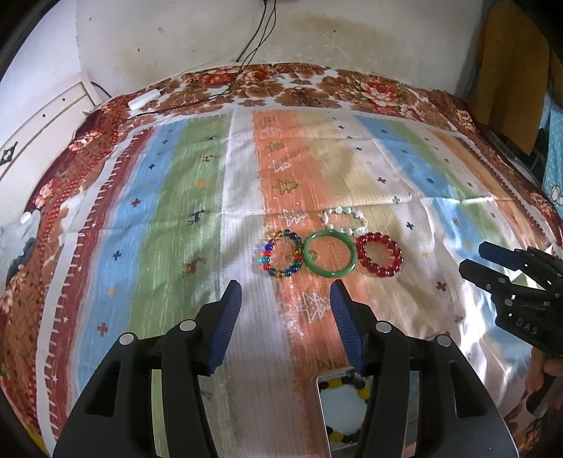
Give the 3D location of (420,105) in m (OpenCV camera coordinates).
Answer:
(0.623, -0.585, 0.724)

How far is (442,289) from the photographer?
0.793 ft

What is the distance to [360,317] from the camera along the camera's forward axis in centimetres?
8.5

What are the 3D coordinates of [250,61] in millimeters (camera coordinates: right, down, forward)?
(-149, -731, 707)

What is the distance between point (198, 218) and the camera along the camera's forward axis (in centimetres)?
30.0

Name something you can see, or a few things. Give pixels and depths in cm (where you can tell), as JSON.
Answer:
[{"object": "striped cloth", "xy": [169, 197], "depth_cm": 32.7}, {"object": "multicolour bead bracelet", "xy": [280, 253]}, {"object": "yellow-and-dark bead bracelet", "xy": [362, 389]}, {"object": "red bead bracelet", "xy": [379, 253]}, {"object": "white bead bracelet", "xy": [345, 221]}, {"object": "metal tin", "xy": [322, 415], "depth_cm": 14.8}]

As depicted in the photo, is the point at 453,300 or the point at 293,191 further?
the point at 293,191

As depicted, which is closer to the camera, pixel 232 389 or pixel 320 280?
pixel 232 389

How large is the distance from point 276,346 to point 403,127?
736 millimetres

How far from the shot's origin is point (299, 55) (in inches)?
27.73

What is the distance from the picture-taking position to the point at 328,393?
0.17 m

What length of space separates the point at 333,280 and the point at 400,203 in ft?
0.67

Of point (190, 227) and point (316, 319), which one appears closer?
point (316, 319)

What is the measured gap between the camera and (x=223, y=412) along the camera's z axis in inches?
5.79

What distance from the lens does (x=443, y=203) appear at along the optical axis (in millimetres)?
353

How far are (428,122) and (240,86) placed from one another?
2.580ft

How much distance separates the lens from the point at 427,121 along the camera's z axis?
0.70m

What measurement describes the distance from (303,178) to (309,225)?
0.11m
